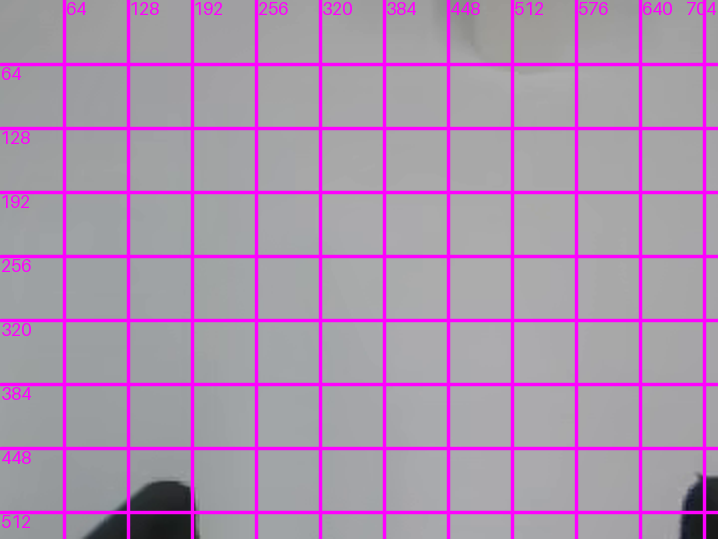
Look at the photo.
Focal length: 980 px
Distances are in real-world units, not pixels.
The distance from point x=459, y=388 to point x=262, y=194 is 0.141 m.
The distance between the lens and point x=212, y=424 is 0.398 m.
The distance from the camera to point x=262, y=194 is 0.479 m.
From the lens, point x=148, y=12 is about 0.563 m away.
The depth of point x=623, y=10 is 0.584 m.
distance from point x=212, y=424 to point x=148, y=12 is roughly 0.269 m
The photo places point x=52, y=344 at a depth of 0.421 m.
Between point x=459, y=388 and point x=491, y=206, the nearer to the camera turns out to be point x=459, y=388.
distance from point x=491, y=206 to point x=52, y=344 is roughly 0.211 m
